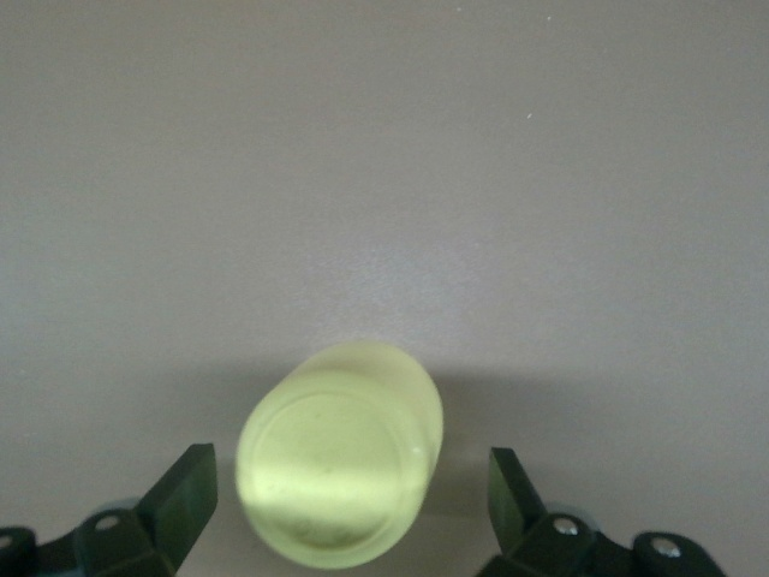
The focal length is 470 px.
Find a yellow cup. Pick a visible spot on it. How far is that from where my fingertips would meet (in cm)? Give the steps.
Where the fingertips would meet: pixel (356, 459), depth ≈ 16.4 cm
Yellow cup: pixel (340, 444), depth ≈ 12.8 cm
Ahead = object depth − fingertip depth = 12.8 − 16.4 = -3.6 cm
Right of the fingertips ≈ -0.2 cm
Down from the fingertips ≈ -1.7 cm
Total distance = √(ahead² + right² + down²) = √((-3.6)² + (-0.2)² + (-1.7)²) = 4.0 cm
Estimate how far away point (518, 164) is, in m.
0.23
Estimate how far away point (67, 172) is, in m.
0.24
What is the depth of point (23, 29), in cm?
24.7
